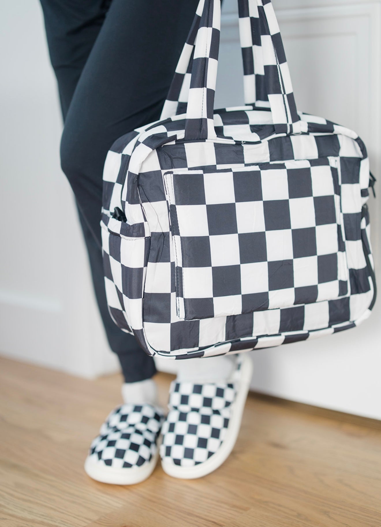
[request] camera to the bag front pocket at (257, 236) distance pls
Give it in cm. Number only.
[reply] 100.6
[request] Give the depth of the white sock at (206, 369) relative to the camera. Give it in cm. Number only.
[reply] 117.7
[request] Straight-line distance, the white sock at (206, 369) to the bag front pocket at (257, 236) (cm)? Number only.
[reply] 26.5
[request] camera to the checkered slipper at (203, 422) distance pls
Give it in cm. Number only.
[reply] 114.6
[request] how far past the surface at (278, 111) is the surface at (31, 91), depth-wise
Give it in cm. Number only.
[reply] 48.9
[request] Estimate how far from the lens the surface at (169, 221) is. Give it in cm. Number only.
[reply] 99.4
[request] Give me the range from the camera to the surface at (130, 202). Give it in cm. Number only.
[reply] 98.6
